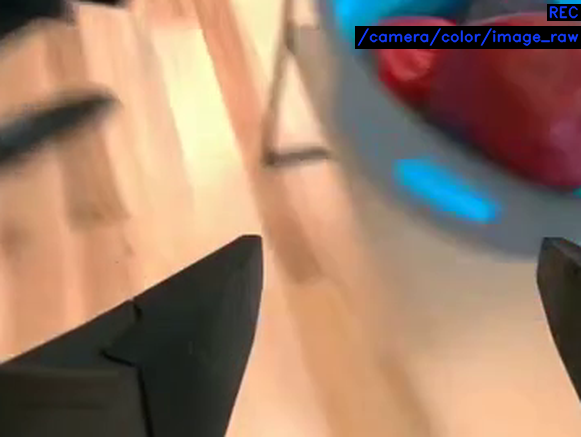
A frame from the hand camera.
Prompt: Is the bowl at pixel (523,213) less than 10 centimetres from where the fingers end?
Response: yes

